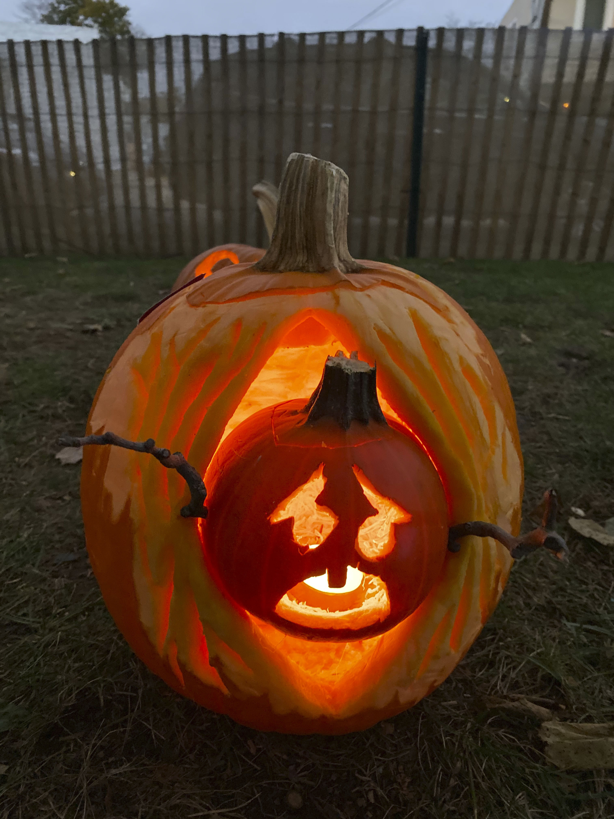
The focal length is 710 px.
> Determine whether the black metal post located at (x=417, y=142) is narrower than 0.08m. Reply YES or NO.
YES.
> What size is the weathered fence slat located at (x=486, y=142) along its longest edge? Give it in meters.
1.21
